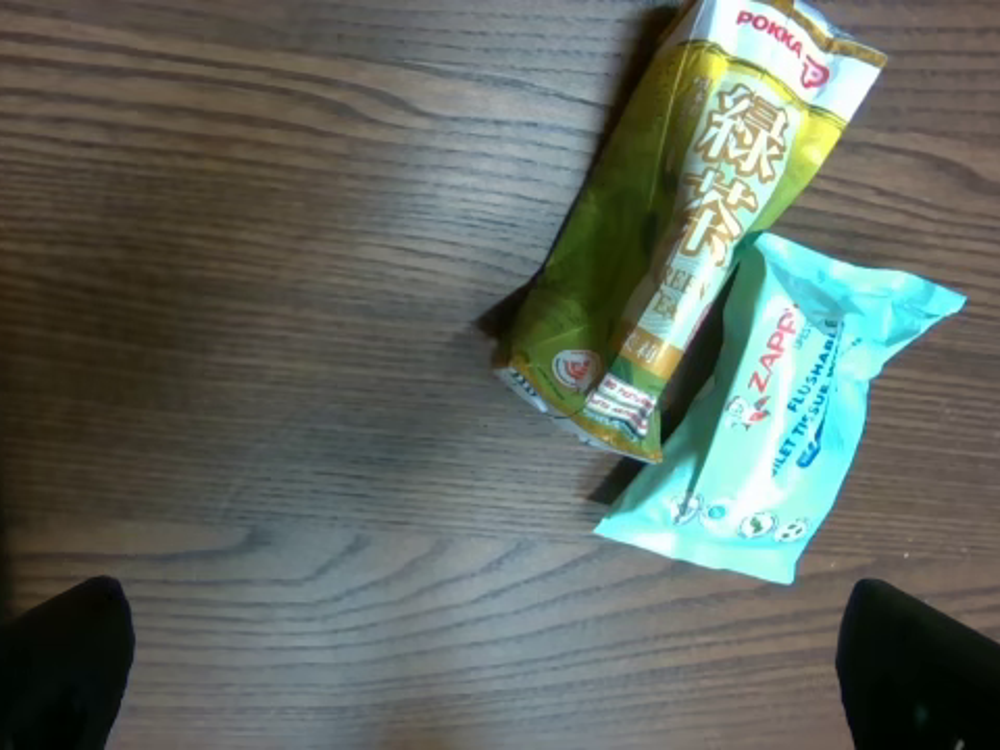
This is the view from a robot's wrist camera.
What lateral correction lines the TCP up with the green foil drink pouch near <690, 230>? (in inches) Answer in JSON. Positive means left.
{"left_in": -2.2}
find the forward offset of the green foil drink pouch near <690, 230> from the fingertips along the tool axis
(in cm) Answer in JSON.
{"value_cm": 10.1}
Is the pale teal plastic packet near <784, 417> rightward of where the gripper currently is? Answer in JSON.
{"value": true}
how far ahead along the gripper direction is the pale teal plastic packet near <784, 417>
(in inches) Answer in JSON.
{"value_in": 4.8}
